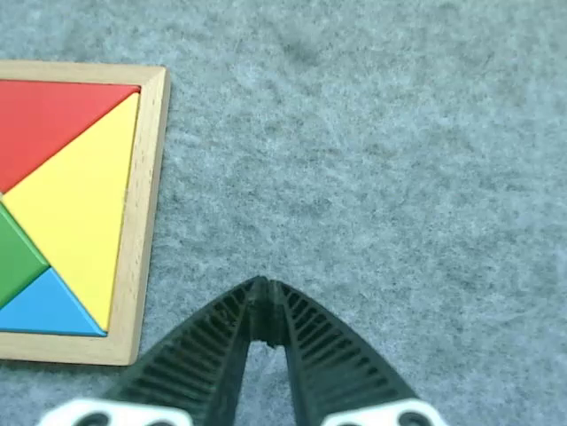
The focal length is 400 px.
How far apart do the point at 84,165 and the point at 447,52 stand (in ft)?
0.522

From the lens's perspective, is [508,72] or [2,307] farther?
[508,72]

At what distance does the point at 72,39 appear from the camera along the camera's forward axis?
0.178 m

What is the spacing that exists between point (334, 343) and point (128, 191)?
4.02 inches

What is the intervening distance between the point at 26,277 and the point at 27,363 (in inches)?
1.31

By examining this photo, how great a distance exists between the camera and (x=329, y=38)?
0.178 meters

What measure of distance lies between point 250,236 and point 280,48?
0.277 ft

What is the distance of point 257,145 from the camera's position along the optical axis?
16.8cm

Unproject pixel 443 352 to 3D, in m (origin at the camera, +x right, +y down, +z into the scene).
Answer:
(0.056, 0.052, 0.150)

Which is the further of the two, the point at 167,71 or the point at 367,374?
the point at 167,71

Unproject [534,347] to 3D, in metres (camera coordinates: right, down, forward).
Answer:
(0.091, 0.050, 0.150)

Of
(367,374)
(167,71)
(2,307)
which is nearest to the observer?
(367,374)

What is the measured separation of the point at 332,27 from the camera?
0.587ft

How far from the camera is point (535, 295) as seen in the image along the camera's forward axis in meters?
0.153

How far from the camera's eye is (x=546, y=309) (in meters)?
0.152

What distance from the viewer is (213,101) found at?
172 millimetres

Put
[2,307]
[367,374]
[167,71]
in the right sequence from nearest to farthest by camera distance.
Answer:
[367,374] < [2,307] < [167,71]

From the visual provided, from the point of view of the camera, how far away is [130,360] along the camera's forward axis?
146 millimetres

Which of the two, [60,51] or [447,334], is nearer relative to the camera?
[447,334]

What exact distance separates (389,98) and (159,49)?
0.103 metres

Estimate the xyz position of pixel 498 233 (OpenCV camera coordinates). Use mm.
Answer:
(81, 8, 159)

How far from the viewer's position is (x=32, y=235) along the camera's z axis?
15.1cm
